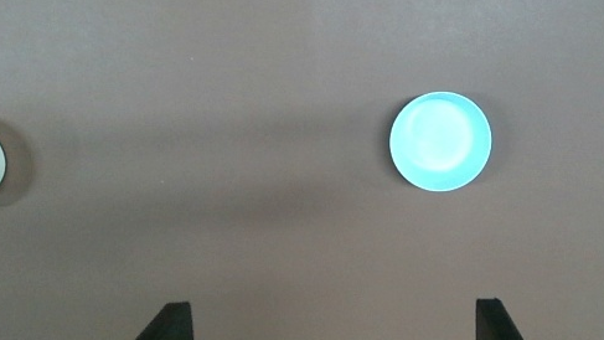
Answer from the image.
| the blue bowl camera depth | 60.6 centimetres. |
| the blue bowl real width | 12.6 centimetres. |
